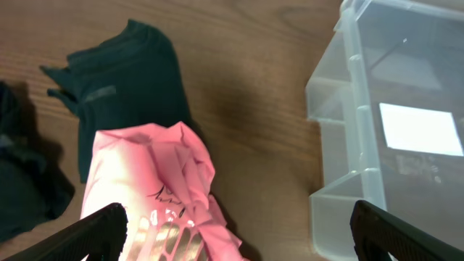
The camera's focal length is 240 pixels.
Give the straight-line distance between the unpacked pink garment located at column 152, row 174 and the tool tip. About 13.2 cm.
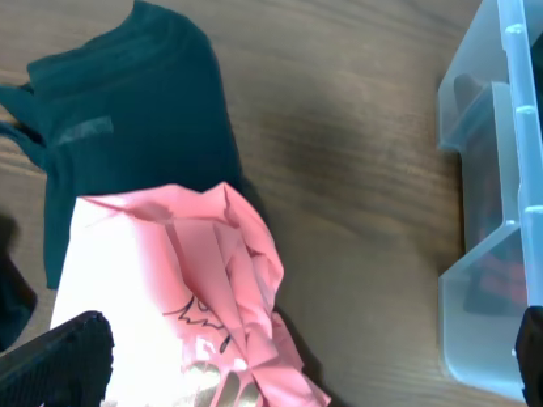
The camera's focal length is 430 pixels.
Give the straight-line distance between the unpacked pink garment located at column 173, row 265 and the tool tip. About 13.6 cm.
